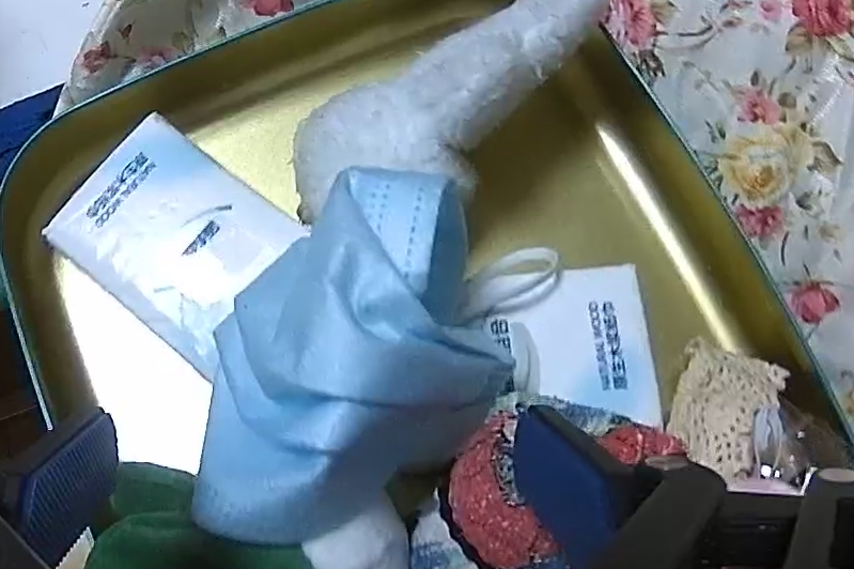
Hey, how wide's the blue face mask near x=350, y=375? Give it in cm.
5.8 centimeters

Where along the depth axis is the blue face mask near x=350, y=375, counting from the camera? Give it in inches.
5.7 inches

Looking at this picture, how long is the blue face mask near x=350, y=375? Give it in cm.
8.3 centimeters

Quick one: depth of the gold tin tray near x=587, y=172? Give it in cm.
24.7 centimeters

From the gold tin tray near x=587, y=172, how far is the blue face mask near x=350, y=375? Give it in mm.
139 millimeters

